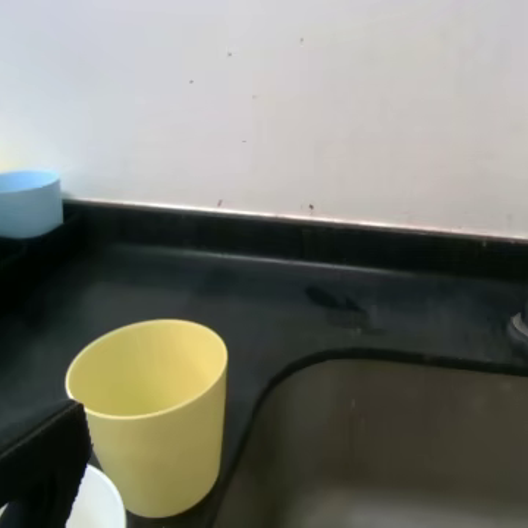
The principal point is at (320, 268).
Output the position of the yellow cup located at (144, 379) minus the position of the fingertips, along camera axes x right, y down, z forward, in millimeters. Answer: (-100, 28, 175)
